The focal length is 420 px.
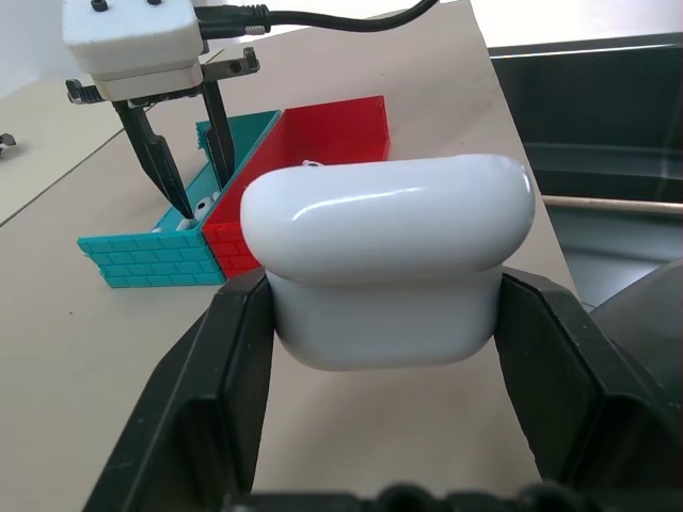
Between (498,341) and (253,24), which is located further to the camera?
(253,24)

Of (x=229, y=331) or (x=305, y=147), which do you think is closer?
(x=229, y=331)

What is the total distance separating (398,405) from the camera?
12.7 centimetres

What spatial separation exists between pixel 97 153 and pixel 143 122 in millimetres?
246

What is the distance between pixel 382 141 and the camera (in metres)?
0.288

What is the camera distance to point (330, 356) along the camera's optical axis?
9.1cm

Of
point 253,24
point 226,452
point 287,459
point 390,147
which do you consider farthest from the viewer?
point 390,147

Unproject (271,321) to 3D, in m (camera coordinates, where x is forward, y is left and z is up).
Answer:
(0.093, 0.016, -0.014)

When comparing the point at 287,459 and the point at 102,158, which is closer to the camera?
the point at 287,459

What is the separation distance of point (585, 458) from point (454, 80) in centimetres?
35.2

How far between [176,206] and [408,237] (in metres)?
0.204

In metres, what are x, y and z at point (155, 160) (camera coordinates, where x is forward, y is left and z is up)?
(0.223, 0.101, 0.053)

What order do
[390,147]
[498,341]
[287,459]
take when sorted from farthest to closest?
[390,147] → [287,459] → [498,341]

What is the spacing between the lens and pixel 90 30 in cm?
14.7

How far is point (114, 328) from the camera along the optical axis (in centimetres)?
19.6

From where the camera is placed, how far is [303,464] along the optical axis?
122 mm

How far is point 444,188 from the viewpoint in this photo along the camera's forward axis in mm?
72

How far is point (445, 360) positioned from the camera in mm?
90

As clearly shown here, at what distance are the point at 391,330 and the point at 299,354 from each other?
2.2 cm

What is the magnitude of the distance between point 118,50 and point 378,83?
280 mm

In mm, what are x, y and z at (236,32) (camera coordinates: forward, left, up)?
(190, 49, 104)

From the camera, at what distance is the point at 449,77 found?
36.5 cm

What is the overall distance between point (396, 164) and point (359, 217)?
1.3 cm
